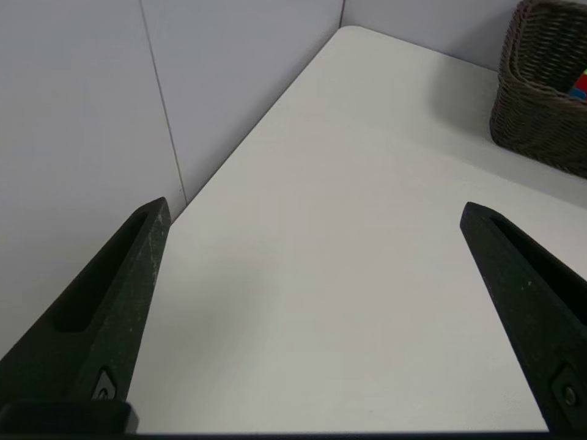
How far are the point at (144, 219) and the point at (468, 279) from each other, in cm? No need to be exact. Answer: 33cm
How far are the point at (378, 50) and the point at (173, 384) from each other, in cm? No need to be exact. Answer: 52cm
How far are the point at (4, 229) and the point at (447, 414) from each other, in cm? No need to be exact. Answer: 33cm
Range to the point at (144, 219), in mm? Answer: 109mm
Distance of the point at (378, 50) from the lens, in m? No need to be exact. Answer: 0.58m
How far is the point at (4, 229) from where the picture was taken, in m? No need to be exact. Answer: 0.23m
